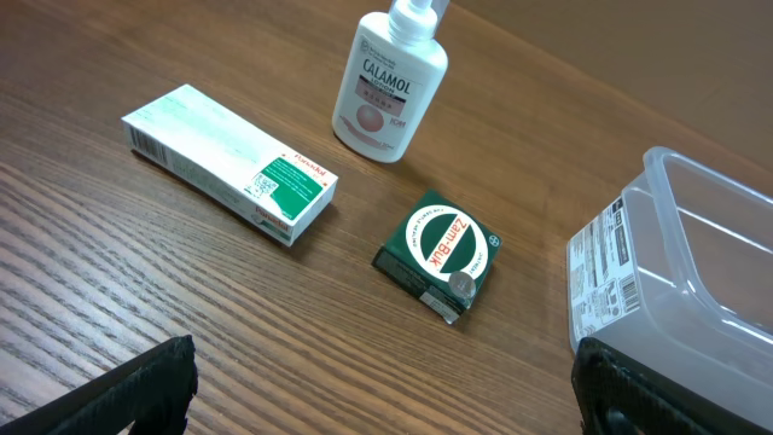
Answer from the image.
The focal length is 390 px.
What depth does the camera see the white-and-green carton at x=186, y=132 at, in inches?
9.1 in or so.

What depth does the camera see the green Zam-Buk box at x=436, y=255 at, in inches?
About 9.4 in.

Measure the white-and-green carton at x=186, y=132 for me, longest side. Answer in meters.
I'd say 0.122 m.

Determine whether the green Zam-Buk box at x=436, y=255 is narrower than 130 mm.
Yes

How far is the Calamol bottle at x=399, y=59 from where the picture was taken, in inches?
Close to 9.4 in.

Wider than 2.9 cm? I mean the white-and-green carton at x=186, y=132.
Yes

